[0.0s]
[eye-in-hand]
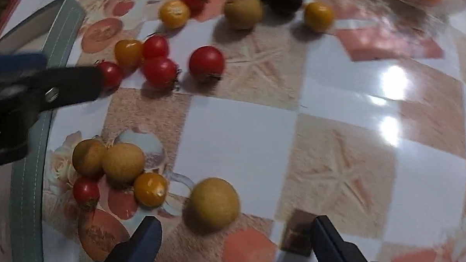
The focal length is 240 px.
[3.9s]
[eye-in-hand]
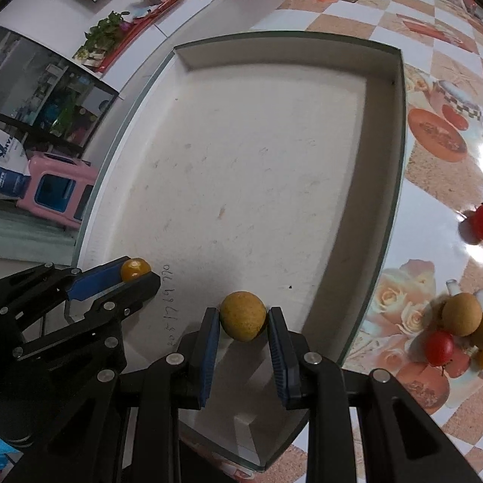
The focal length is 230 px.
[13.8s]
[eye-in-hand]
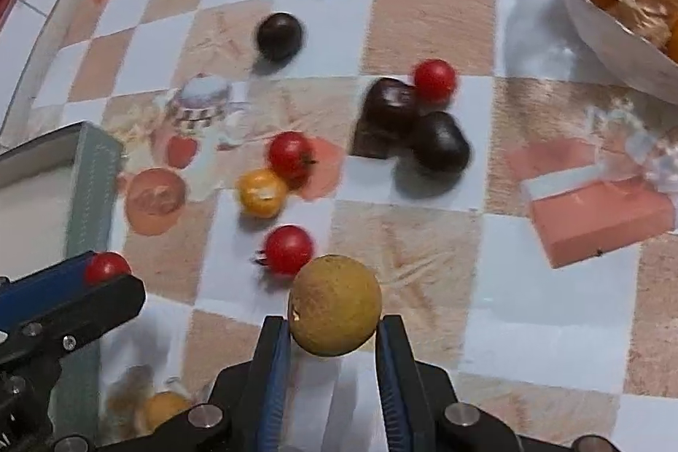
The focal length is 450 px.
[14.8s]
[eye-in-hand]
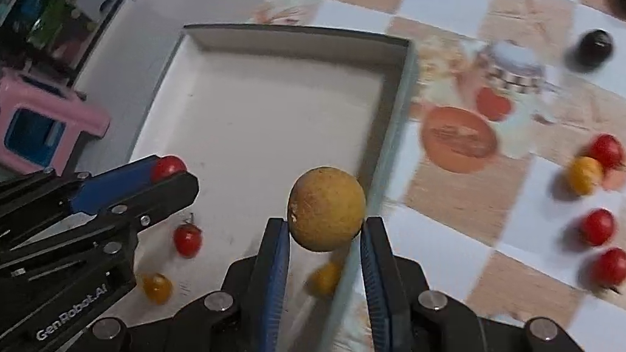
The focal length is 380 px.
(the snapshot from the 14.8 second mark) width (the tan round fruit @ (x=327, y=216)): 23 mm
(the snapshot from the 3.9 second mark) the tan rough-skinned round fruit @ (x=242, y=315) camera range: 111 mm
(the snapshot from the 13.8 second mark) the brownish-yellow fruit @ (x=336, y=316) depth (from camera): 112 mm
